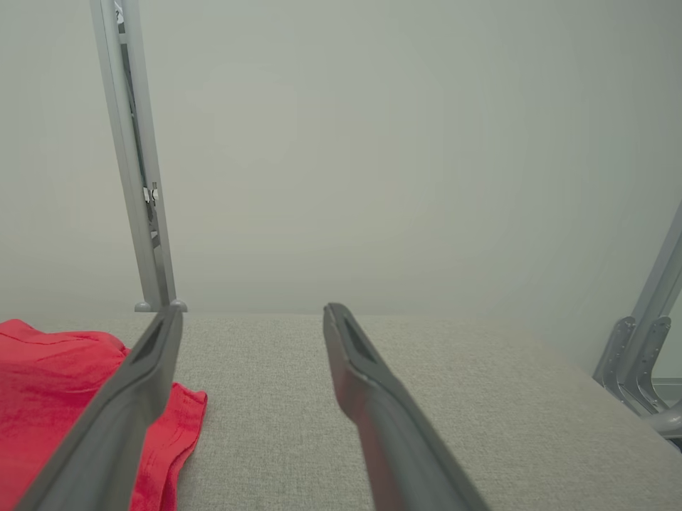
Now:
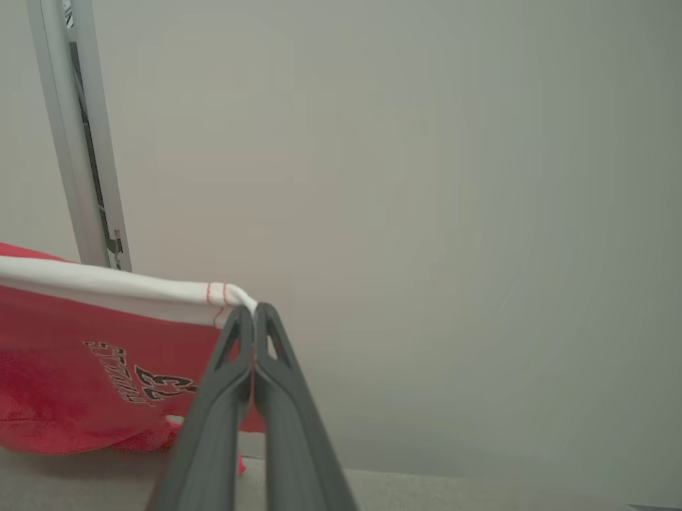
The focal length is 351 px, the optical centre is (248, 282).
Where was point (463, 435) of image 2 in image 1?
[389, 302]
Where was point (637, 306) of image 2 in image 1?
[491, 197]
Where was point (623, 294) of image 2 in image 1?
[480, 188]
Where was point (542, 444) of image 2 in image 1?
[443, 304]
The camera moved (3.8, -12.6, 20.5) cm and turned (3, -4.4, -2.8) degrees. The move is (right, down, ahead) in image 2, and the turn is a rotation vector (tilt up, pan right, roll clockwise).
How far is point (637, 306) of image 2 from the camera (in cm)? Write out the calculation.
Match in image 1: (491, 197)
Lens distortion: too large to triangulate
Depth ≈ 38.1 cm
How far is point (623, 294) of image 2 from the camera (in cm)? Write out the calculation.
Match in image 1: (480, 188)
Lens distortion: too large to triangulate
Depth ≈ 37.8 cm
